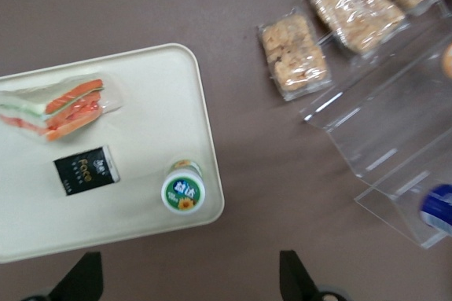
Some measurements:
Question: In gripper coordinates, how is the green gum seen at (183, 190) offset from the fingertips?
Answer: 2.7 cm to the left, 2.5 cm down and 21.7 cm forward

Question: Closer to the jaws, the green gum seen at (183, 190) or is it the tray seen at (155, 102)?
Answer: green gum

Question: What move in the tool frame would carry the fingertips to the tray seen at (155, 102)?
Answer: 7.4 cm to the left, 8.4 cm up and 29.2 cm forward

